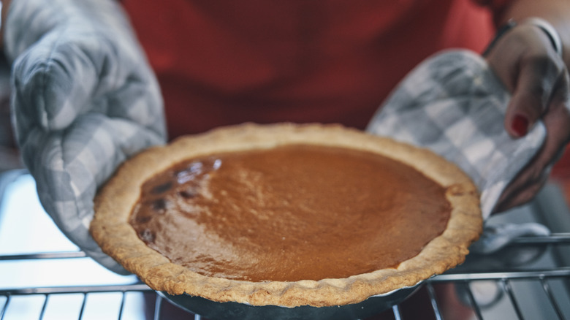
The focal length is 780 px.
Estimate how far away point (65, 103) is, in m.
0.48
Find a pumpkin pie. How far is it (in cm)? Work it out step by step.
Position in the image: (286, 214)
Endpoints: (93, 217), (479, 214)
Span in pixels = √((479 − 93)² + (217 − 214)²) = 386 px
Actual span ≈ 25.1 cm
Depth = focal length × actual span / span in pixels = 780 × 25.1 / 386 = 50.7 cm
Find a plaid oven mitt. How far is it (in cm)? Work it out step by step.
Position in the image: (459, 120)
Endpoints: (406, 77), (520, 168)
Span in pixels = √((520 − 406)² + (168 − 77)²) = 146 px
Actual span ≈ 11.3 cm
Depth = focal length × actual span / span in pixels = 780 × 11.3 / 146 = 60.4 cm
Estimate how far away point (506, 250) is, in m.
0.54
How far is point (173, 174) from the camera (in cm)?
56.4
